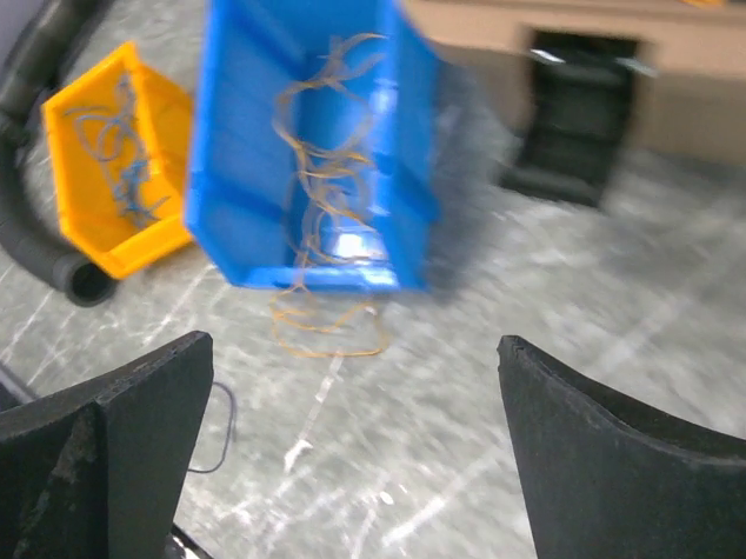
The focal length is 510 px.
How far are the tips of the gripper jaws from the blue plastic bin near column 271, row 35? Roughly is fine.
363 millimeters
